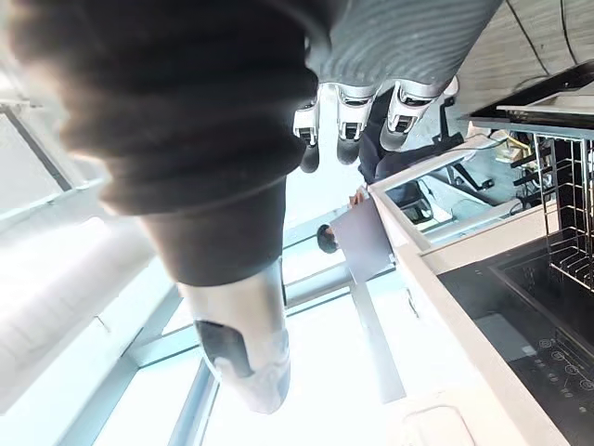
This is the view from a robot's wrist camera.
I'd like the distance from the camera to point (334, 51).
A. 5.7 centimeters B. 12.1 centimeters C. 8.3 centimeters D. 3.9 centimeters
C
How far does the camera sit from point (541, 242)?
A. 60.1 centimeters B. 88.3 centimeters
A
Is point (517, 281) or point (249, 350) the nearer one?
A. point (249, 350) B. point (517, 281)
A
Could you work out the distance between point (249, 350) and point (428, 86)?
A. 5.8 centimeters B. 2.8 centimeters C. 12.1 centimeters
C
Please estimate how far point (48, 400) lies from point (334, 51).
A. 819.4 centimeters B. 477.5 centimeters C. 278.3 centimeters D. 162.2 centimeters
C
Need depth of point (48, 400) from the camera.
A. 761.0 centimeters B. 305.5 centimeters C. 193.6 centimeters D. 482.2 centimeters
C
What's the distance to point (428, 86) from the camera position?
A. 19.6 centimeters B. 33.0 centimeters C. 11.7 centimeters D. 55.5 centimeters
C
